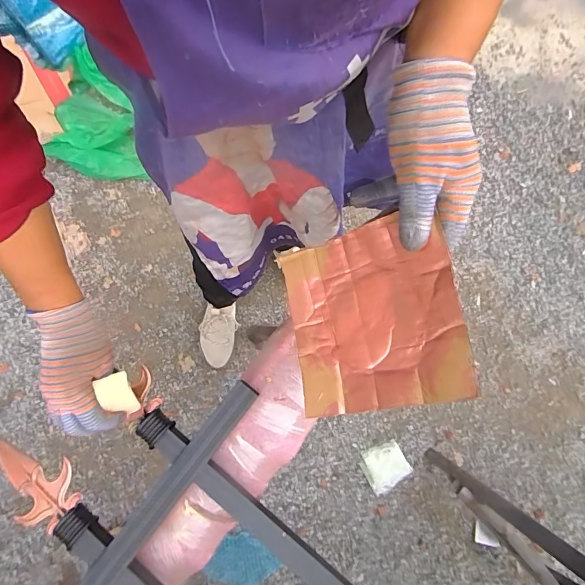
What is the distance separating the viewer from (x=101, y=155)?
1.18m

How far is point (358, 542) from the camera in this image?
102.9cm

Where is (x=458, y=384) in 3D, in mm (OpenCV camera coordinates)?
(121, 67, 290)

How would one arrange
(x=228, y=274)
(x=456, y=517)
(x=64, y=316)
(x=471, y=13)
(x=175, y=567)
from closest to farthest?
(x=471, y=13) < (x=64, y=316) < (x=175, y=567) < (x=228, y=274) < (x=456, y=517)

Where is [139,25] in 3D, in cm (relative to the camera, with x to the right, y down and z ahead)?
(-7.0, -12.3, 17.4)

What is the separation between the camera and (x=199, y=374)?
1107 mm

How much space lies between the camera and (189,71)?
0.20 meters

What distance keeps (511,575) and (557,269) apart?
0.85m

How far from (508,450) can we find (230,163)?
111.3 cm

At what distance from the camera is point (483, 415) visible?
1.11 metres

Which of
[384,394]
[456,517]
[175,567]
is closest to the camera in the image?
[384,394]

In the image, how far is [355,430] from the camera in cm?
109.0

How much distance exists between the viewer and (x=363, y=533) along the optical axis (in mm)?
1034

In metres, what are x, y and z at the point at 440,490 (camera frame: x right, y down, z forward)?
(0.399, 0.531, 1.071)

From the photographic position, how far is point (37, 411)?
107.2cm

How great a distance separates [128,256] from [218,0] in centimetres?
109.8

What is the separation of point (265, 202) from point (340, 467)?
0.82 metres

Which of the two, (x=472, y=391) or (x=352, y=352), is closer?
(x=472, y=391)

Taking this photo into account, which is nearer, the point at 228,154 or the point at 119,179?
the point at 228,154

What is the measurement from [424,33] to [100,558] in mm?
582

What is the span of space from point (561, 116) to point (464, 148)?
1.38m

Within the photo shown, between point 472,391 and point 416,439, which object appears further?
point 416,439

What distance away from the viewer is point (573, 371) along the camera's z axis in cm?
114.8
